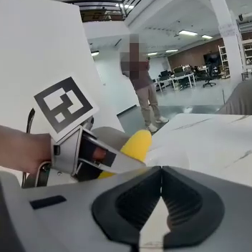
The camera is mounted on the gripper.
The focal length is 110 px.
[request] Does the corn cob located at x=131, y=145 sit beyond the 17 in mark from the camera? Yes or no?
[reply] No
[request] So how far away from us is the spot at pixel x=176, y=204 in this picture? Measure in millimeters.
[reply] 72 mm
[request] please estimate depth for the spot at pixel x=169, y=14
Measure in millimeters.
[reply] 1917 mm
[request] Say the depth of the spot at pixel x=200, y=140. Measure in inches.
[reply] 10.4 in
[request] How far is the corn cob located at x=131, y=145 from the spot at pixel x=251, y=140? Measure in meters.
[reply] 0.296 m
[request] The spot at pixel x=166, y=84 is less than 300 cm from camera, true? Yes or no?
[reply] No
